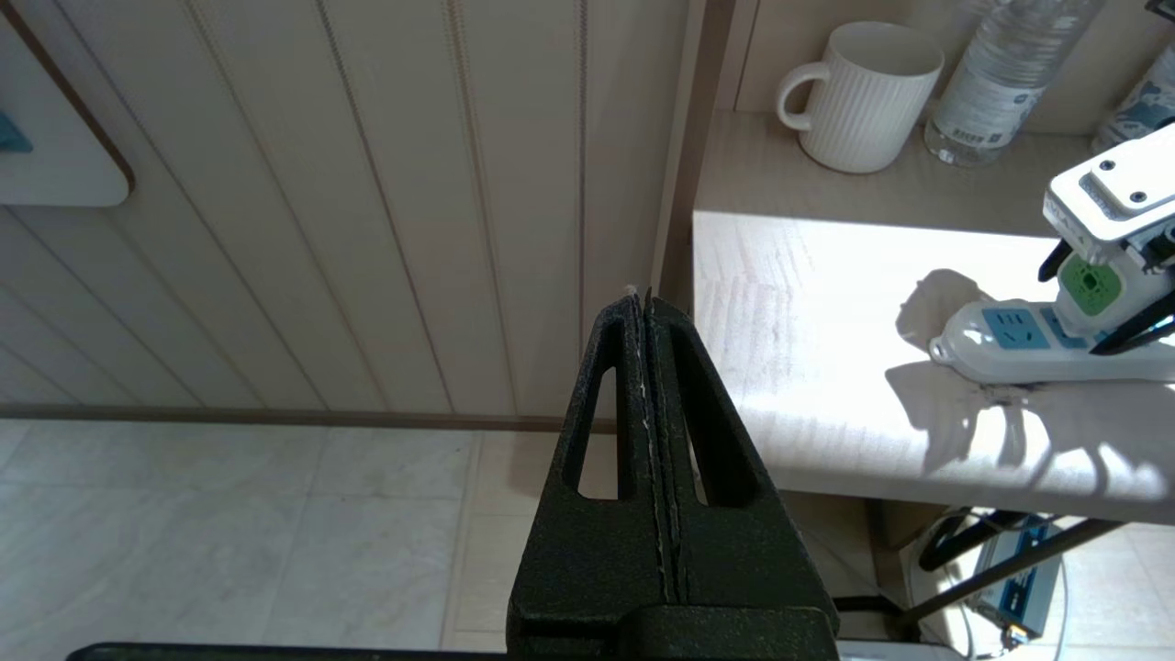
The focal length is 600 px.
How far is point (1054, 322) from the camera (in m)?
0.391
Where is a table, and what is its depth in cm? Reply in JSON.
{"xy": [808, 303], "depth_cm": 43.3}
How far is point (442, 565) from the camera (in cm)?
104.0
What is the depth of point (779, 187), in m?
0.511
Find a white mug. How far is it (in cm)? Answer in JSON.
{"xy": [863, 95], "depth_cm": 47.9}
